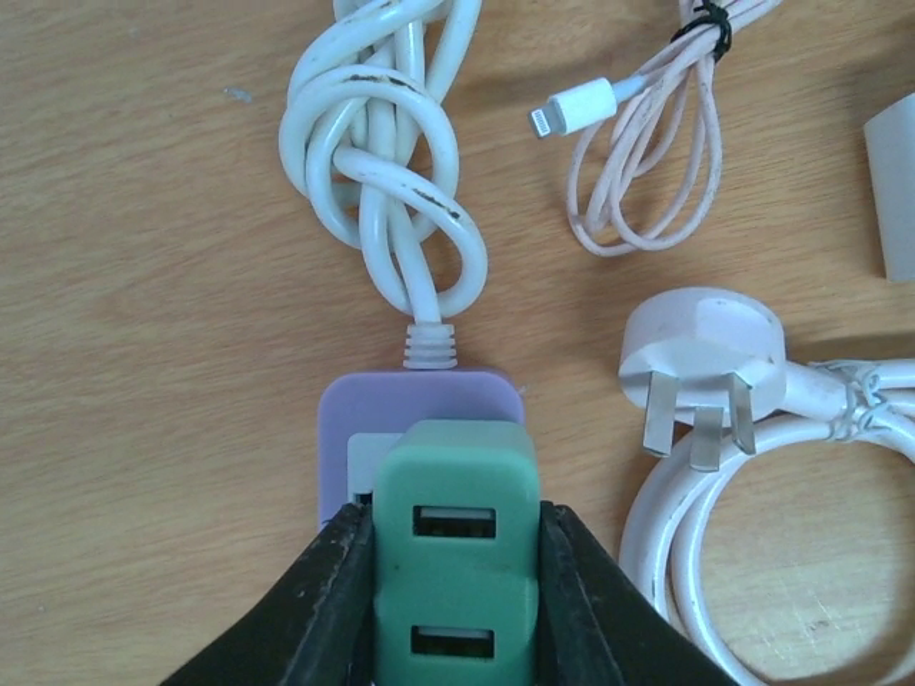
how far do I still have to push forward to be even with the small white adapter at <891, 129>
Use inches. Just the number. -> 2.9
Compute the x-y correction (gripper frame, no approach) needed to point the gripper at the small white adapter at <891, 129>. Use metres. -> 0.104 right, 0.059 up
